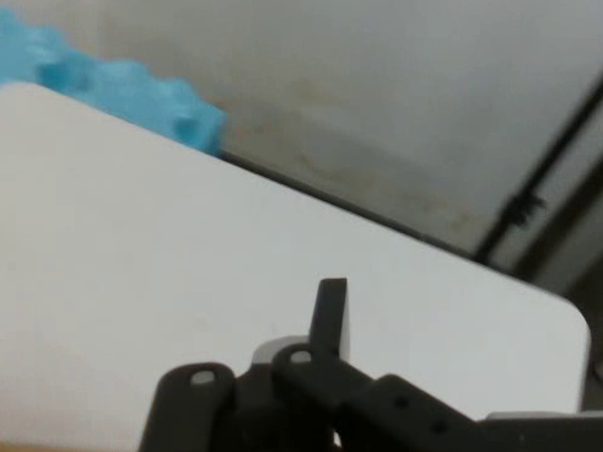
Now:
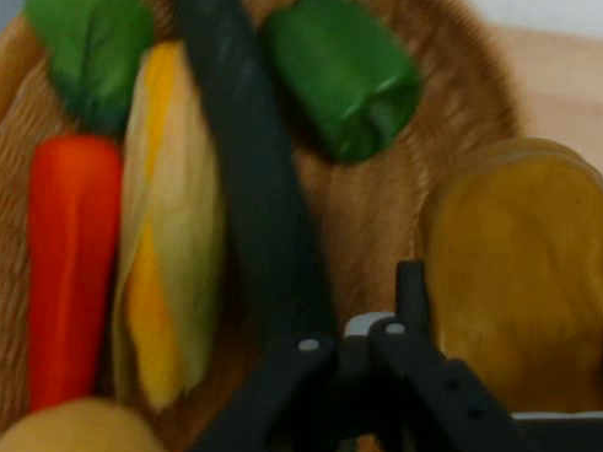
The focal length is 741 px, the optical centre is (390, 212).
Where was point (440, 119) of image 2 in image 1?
out of view
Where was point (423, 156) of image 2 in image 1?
out of view
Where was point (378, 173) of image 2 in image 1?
out of view
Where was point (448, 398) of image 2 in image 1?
on the gripper
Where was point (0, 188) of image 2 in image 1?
out of view
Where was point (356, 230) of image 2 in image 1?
out of view
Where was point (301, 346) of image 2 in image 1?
on the gripper
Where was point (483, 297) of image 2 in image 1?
out of view
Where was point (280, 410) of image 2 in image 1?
on the gripper
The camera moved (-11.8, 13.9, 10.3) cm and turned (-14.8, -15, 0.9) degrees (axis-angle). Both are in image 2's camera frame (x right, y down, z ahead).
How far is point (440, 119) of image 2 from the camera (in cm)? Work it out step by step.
Match in image 1: out of view, so can't triangulate
Depth: about 41.3 cm
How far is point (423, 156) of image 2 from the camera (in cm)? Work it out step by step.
Match in image 1: out of view, so can't triangulate
Depth: about 42.3 cm
